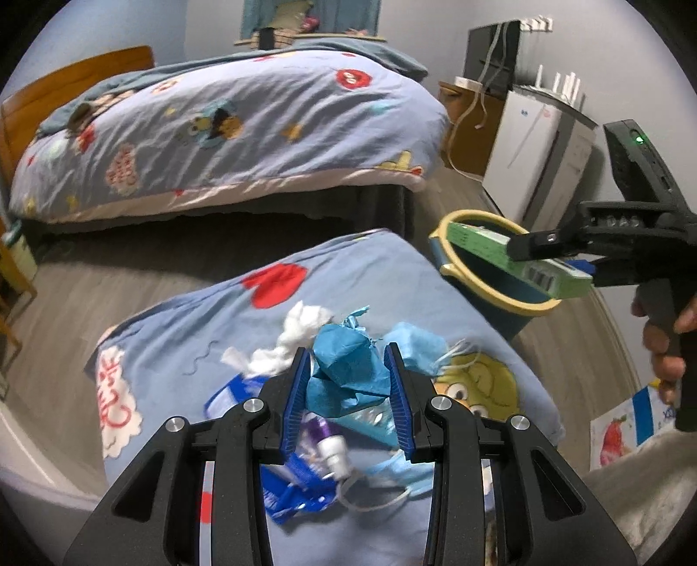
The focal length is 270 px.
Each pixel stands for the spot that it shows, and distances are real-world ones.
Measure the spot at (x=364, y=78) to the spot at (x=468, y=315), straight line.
about 49.8 cm
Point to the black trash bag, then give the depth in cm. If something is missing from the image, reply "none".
none
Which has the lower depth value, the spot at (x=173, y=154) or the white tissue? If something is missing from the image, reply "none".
the white tissue
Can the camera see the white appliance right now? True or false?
true
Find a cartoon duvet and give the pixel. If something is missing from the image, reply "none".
(x=227, y=126)
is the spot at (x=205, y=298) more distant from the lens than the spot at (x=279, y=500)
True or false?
true
